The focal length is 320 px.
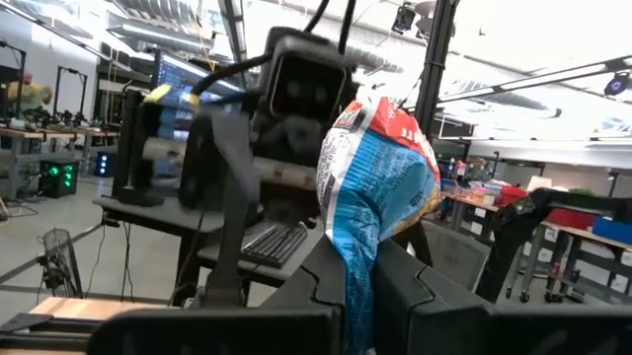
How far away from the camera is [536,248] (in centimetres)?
394.6

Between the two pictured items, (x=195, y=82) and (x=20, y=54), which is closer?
(x=195, y=82)

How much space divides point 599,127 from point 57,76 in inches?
311.49

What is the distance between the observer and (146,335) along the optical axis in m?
0.035

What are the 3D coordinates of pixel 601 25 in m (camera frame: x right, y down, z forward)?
(2.780, -1.531, 3.112)

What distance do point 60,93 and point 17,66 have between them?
1.735 ft

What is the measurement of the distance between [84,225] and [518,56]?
538.9cm

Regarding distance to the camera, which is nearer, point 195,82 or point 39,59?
point 195,82

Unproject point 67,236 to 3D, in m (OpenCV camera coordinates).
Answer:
(-1.361, 0.300, 1.715)

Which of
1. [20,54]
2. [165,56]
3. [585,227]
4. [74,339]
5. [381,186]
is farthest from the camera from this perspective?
[20,54]

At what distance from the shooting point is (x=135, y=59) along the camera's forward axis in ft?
16.184

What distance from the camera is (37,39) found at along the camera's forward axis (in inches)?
169.06

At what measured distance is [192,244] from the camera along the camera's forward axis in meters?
0.994

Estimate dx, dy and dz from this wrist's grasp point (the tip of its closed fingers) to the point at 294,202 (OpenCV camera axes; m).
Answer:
(-0.026, -0.005, 0.098)

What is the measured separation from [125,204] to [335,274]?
121.4cm

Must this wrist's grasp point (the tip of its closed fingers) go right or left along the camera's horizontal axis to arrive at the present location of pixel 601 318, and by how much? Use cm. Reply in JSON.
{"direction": "right", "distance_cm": 2.0}

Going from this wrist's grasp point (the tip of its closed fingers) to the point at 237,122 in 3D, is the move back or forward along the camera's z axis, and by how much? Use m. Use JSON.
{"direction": "forward", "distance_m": 0.056}

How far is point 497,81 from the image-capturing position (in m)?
4.353

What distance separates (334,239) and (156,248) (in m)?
3.428

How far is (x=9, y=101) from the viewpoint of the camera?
3815 millimetres

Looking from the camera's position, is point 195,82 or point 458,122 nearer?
point 195,82

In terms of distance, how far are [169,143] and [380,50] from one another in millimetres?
4619

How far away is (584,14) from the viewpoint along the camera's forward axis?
3.033 meters

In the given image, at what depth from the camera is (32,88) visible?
165.42 inches

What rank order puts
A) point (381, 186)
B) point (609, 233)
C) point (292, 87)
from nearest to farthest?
point (381, 186) → point (292, 87) → point (609, 233)

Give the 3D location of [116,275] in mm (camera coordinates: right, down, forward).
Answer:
(-1563, 732, 2442)

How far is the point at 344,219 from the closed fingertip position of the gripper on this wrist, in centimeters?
2.6
